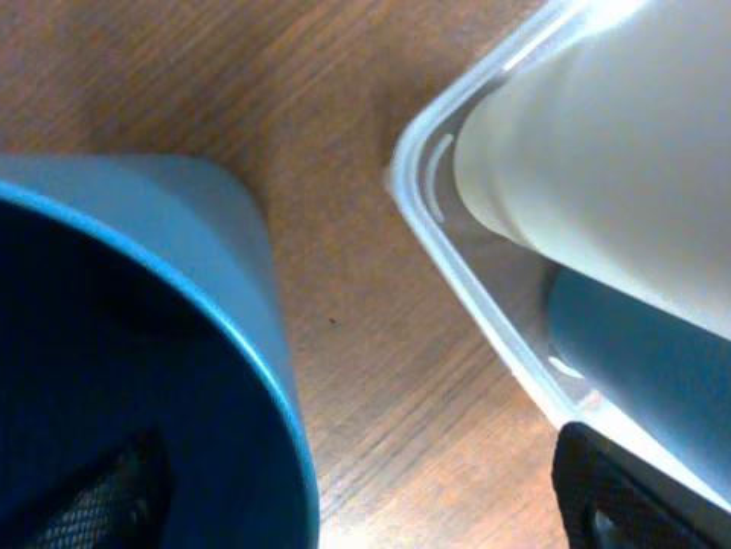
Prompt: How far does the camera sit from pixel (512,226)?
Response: Roughly 17 cm

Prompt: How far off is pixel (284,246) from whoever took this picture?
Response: Roughly 22 cm

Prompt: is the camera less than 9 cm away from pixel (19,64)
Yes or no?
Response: No

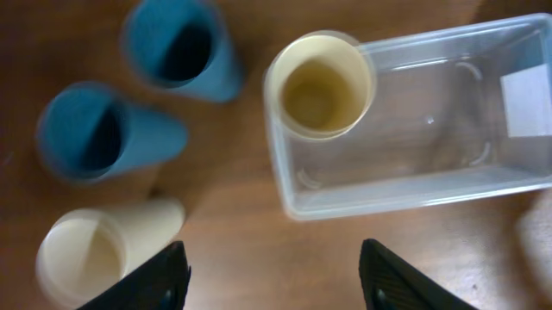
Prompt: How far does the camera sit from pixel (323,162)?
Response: Roughly 42 cm

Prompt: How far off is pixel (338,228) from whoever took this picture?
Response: Roughly 42 cm

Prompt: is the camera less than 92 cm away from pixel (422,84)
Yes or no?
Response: Yes

